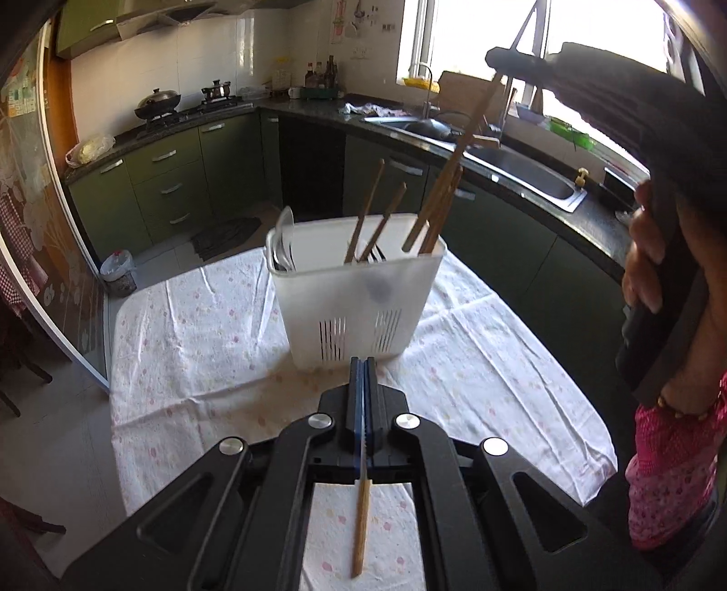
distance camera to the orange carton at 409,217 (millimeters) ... no orange carton in this image
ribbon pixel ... not in view
